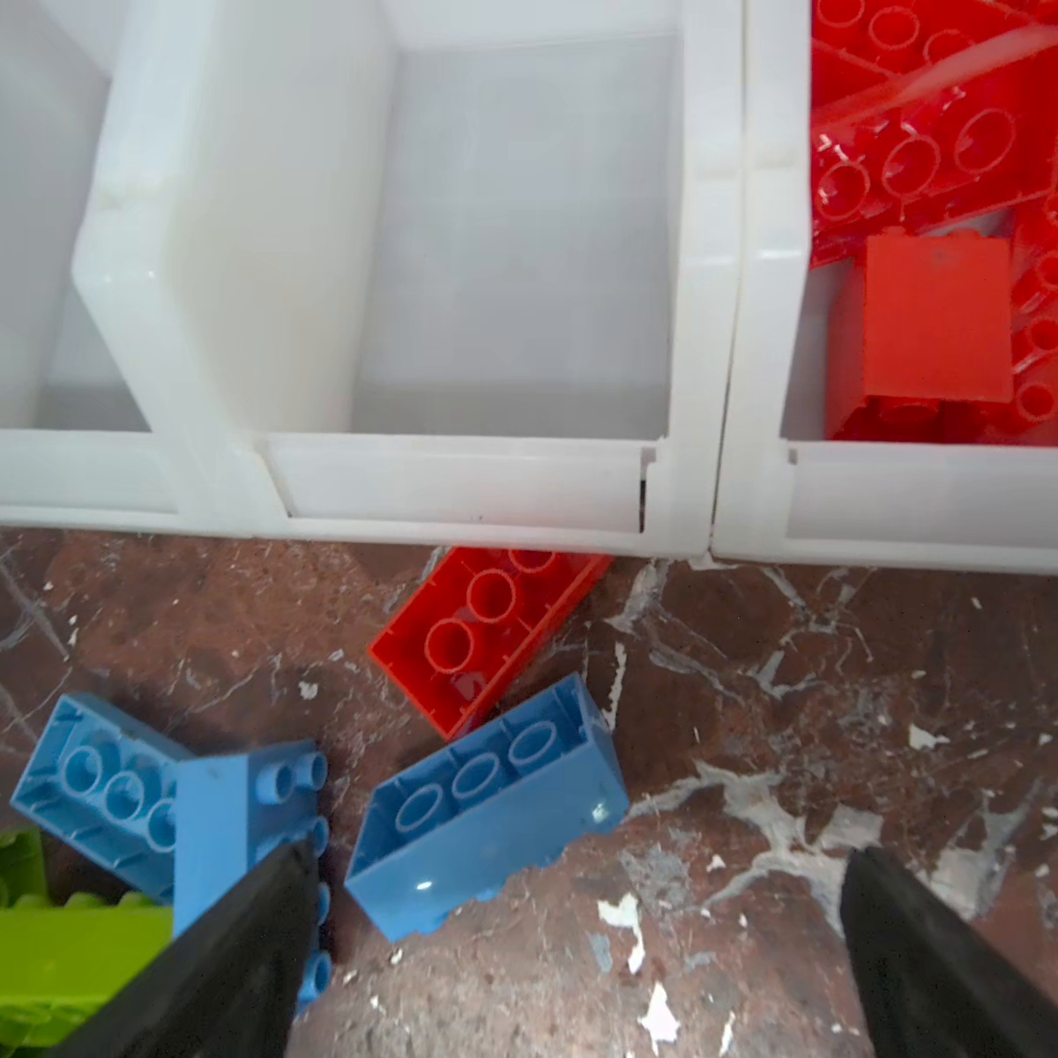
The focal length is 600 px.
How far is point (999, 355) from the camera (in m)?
0.134
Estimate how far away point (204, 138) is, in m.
0.126
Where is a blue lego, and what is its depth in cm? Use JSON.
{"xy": [249, 795], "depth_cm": 14.6}
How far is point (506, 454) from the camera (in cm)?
13.7
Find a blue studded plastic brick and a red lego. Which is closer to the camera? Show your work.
Blue studded plastic brick: pixel (483, 813), depth: about 13.2 cm
Red lego: pixel (495, 600), depth: about 15.8 cm
Depths: 13.2 < 15.8
Closer to the camera: blue studded plastic brick
